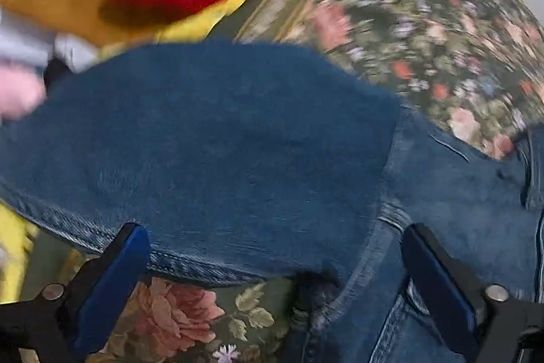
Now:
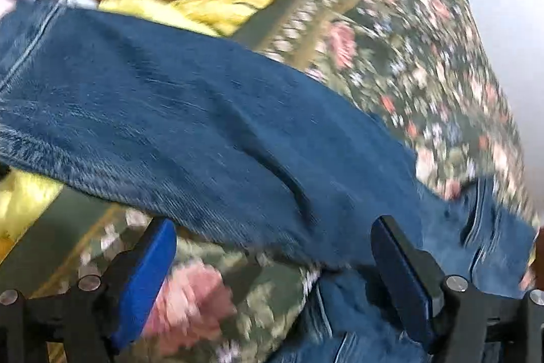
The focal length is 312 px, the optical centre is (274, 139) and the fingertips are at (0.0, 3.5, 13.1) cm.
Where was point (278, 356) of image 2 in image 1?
[295, 360]
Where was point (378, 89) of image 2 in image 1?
[387, 58]
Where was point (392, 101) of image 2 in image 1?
[407, 66]
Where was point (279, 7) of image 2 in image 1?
[249, 6]
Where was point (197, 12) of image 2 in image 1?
[175, 34]
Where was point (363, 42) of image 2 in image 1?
[357, 14]
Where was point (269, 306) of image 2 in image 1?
[263, 307]
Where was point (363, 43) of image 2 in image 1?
[357, 15]
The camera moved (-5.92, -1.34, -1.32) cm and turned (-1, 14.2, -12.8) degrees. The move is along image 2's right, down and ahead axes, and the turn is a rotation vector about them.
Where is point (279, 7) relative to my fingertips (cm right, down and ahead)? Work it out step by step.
Match in image 1: (249, 6)
Lens distortion: small
Without the rotation = (249, 6) rotated by (1, -14.2, 12.8) degrees = (201, -17)
Disparity in x = 201 - 279 = -78 px
Pixels from centre = 201 - 274 = -73 px
Depth = (focal length * move right - pixels from centre * move ahead) / disparity = (312 * (-5.92) - (-73) * (-1.32)) / (-78) = (-1847.04 - 96.36) / (-78) = -1943.4 / (-78) = 24.9 cm
Right of the camera: about 0.4 cm
Down from the camera: about -11.2 cm
Offset = (right, down, depth) - fingertips = (0.4, -11.2, 24.9) - (0.0, 3.5, 13.1) = (0.4, -14.7, 11.8) cm
If I closed now, would that point be between the fingertips? no
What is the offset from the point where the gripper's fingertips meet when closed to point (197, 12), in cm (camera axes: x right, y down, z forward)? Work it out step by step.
Match in image 1: (175, 34)
Lens distortion: significant, but it mostly cancels in the depth
Without the rotation = (175, 34) rotated by (1, -14.2, 12.8) degrees = (111, -15)
Disparity in x = 111 - 197 = -86 px
Pixels from centre = 111 - 274 = -163 px
Depth = (focal length * move right - pixels from centre * move ahead) / disparity = (312 * (-5.92) - (-163) * (-1.32)) / (-86) = (-1847.04 - 215.16) / (-86) = -2062.2 / (-86) = 24.0 cm
Right of the camera: about -6.4 cm
Down from the camera: about -10.5 cm
Offset = (right, down, depth) - fingertips = (-6.4, -10.5, 24.0) - (0.0, 3.5, 13.1) = (-6.4, -14.0, 10.9) cm
If I closed now, would that point be between the fingertips? no
